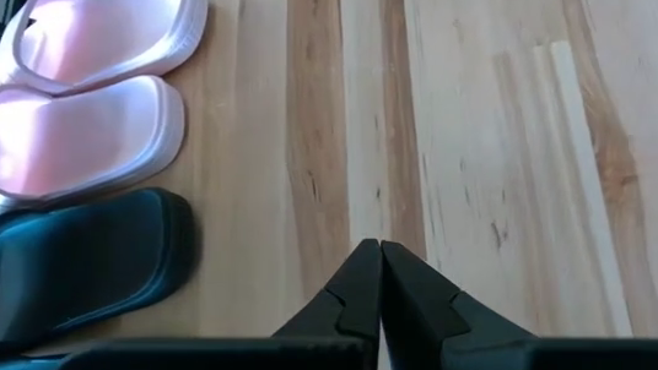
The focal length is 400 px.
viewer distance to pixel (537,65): 21.4 centimeters
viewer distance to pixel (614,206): 18.2 centimeters
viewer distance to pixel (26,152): 35.2 centimeters
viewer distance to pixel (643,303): 16.8 centimeters
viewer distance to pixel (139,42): 32.5 centimeters
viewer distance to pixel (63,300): 29.1 centimeters
